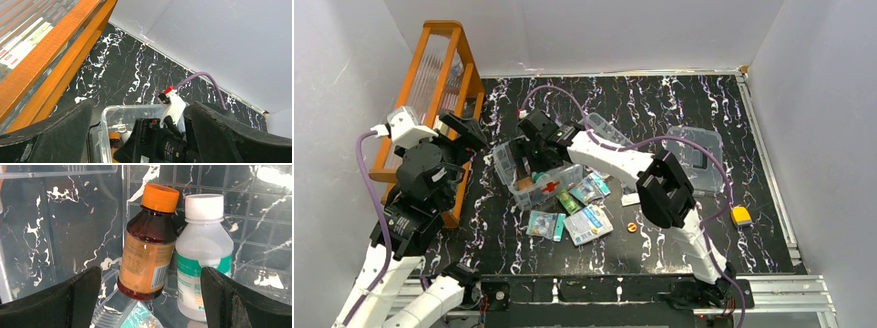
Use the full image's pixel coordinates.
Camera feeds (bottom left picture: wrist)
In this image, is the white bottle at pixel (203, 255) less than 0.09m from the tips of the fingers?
yep
